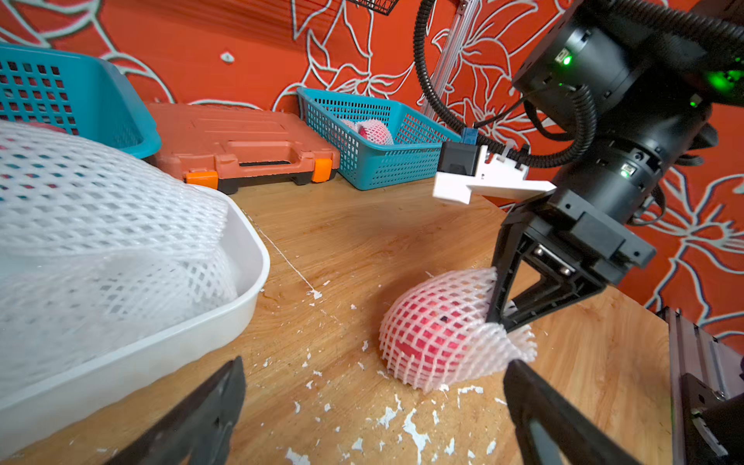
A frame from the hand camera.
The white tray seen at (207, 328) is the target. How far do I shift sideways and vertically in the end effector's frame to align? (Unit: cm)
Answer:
11.9 cm left, 5.6 cm down
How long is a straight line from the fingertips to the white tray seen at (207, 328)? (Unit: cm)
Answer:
14.9 cm
